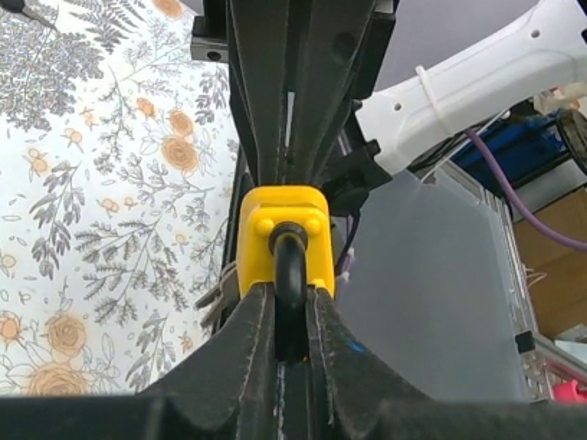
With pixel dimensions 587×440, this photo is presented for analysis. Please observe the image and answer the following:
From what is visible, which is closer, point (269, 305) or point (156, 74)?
point (269, 305)

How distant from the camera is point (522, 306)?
35.78 inches

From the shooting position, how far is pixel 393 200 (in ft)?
2.591

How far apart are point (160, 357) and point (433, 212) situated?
1.781 ft

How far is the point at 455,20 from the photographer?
0.740m

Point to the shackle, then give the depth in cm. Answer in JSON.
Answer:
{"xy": [287, 269], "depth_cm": 13.7}

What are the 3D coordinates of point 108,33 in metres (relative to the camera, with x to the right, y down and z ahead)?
(-0.185, -0.186, 0.566)

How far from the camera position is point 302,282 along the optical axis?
0.136 metres

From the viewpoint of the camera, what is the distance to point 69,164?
460mm

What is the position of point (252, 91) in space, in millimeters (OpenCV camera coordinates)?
(-13, -42, 186)

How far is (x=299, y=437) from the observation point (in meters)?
0.478

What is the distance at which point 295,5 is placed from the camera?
0.177 meters

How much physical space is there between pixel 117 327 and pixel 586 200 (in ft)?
7.506

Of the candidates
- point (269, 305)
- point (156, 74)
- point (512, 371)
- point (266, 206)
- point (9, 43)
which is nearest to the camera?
point (269, 305)

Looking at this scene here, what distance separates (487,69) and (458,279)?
0.424 metres

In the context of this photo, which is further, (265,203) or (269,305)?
(265,203)

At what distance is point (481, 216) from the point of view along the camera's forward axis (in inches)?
38.11

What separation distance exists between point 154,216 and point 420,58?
474mm
